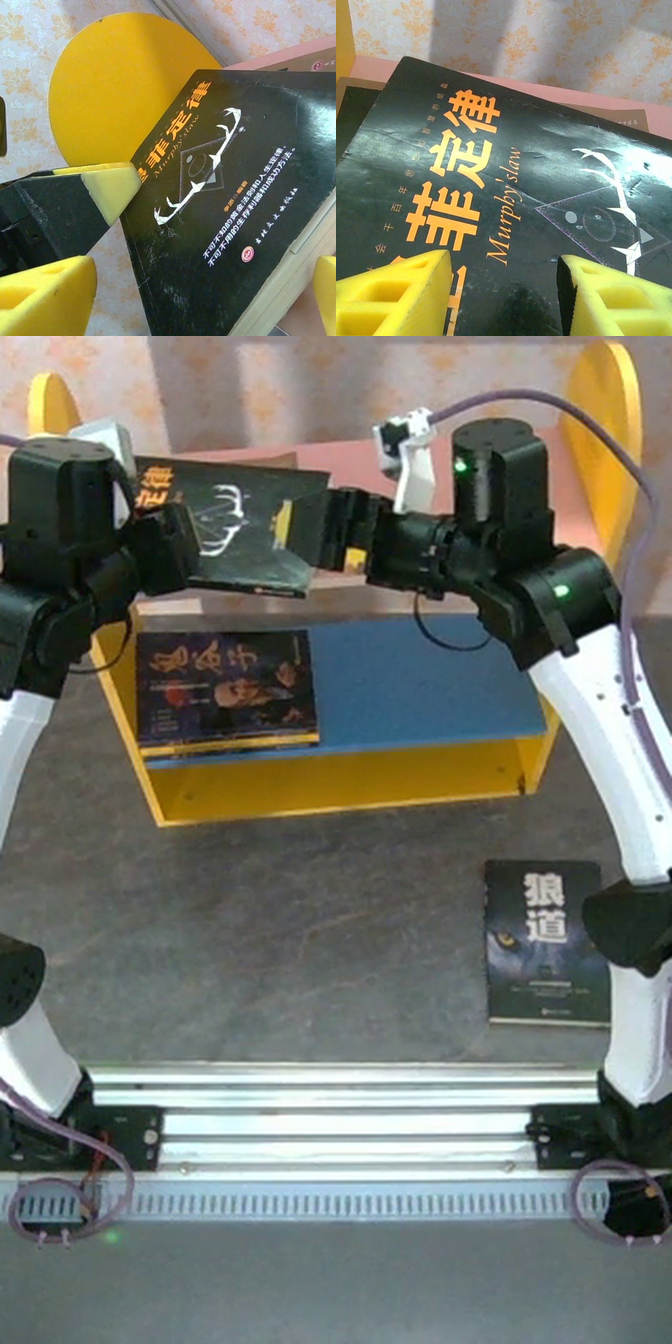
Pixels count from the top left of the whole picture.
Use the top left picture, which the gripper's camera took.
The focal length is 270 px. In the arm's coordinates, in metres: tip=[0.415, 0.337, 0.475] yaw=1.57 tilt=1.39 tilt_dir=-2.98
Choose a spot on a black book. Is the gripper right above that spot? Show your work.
Black book: pixel (258, 154)
Spot straight below the gripper: (237, 288)
Error right in the image ≈ 0.023 m
Error up in the image ≈ 0.057 m
Image right, in the arm's axes = (cos(yaw), sin(yaw)) = (cos(1.57), sin(1.57)) = (0.001, 1.000)
Image up, in the arm's axes = (-sin(yaw), cos(yaw)) = (-1.000, 0.001)
Move = error right × image right + error up × image up = 0.023 × (0.001, 1.000) + 0.057 × (-1.000, 0.001) = (-0.057, 0.023) m
New position = tip + move = (0.415, 0.337) + (-0.057, 0.023) = (0.358, 0.360) m
Distance to move = √((-0.057)² + 0.023²) = 0.061 m
Lined up (within 0.02 m)? 0.061 ≥ 0.02, so no
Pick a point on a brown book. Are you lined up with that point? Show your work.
Brown book: pixel (327, 56)
Spot straight below the gripper: (237, 288)
Error right in the image ≈ 0.075 m
Error up in the image ≈ 0.103 m
Image right, in the arm's axes = (cos(yaw), sin(yaw)) = (cos(1.57), sin(1.57)) = (0.001, 1.000)
Image up, in the arm's axes = (-sin(yaw), cos(yaw)) = (-1.000, 0.001)
Move = error right × image right + error up × image up = 0.075 × (0.001, 1.000) + 0.103 × (-1.000, 0.001) = (-0.103, 0.075) m
New position = tip + move = (0.415, 0.337) + (-0.103, 0.075) = (0.312, 0.412) m
Distance to move = √((-0.103)² + 0.075²) = 0.127 m
Lined up (within 0.02 m)? 0.127 ≥ 0.02, so no
